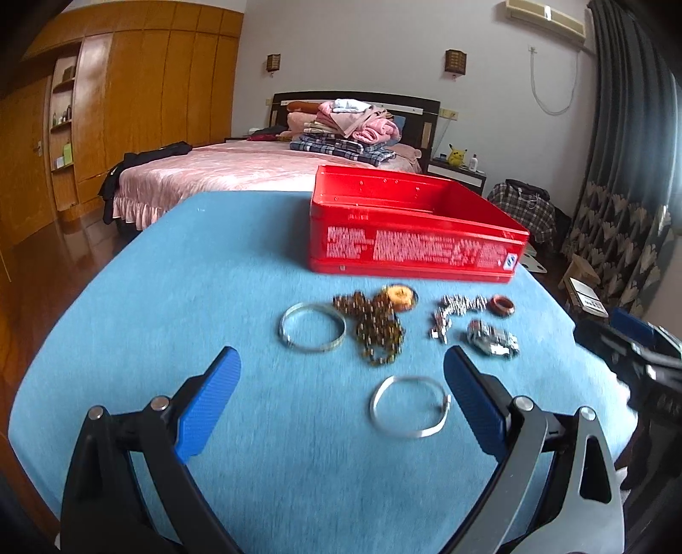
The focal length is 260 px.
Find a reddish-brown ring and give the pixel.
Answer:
(501, 306)

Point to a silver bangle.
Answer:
(312, 327)

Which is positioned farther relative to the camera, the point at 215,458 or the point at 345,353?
the point at 345,353

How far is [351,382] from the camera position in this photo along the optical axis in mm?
154

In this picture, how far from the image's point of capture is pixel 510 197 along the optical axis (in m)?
1.752

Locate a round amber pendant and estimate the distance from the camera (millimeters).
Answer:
(400, 297), 222 millimeters

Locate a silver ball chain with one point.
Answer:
[453, 303]

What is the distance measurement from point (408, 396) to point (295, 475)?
8.2 centimetres

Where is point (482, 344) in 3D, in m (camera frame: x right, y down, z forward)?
(0.108, 0.051, 0.179)

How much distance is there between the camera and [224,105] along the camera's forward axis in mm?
2816

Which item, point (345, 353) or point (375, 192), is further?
point (375, 192)

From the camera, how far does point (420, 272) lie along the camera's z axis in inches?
10.15

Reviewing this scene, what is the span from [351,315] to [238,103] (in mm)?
3949

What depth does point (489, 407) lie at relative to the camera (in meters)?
0.067

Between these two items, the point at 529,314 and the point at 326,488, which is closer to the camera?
the point at 326,488

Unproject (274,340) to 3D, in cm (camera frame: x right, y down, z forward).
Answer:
(-4.8, 4.3, 17.7)

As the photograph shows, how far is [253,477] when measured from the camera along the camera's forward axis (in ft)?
0.313

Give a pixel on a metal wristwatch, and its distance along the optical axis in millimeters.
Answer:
(492,339), 177 millimeters

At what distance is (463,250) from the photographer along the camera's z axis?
24.5 centimetres

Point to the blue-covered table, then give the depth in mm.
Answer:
(171, 298), 196 mm

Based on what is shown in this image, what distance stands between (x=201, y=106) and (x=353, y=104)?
2.625m

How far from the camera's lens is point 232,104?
2.926 metres

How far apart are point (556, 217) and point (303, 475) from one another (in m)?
2.527
